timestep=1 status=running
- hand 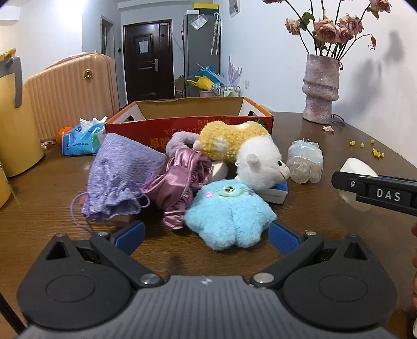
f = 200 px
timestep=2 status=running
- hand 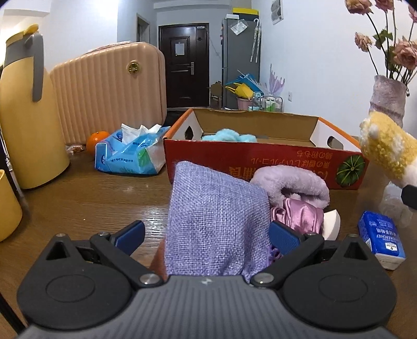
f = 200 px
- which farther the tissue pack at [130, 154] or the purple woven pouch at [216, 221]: The tissue pack.
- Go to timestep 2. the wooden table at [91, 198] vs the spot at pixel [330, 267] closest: The spot at pixel [330, 267].
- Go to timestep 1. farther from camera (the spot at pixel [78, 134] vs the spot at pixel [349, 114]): The spot at pixel [349, 114].
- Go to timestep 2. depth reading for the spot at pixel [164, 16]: 328 centimeters.
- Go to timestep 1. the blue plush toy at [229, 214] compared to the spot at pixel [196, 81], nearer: The blue plush toy at [229, 214].
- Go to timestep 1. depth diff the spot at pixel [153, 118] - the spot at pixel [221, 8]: -154 centimeters.
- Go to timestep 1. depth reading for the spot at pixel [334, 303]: 4 centimeters.
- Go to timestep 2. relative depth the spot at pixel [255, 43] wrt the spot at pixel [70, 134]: 194 centimeters.
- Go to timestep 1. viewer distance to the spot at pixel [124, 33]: 332 centimeters.
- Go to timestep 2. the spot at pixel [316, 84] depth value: 115 centimeters.
